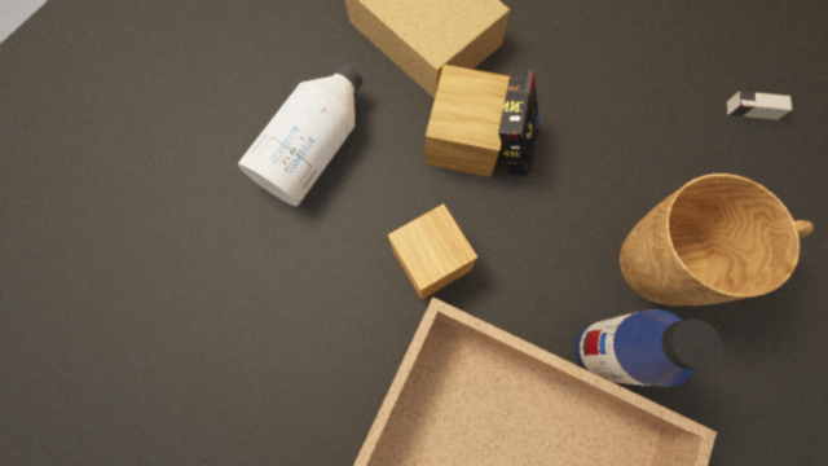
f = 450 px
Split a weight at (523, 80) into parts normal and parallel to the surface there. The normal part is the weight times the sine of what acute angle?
73°.
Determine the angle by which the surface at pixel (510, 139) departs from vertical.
2°.
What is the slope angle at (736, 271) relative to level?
85°.
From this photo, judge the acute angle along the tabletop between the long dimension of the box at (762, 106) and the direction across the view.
8°.
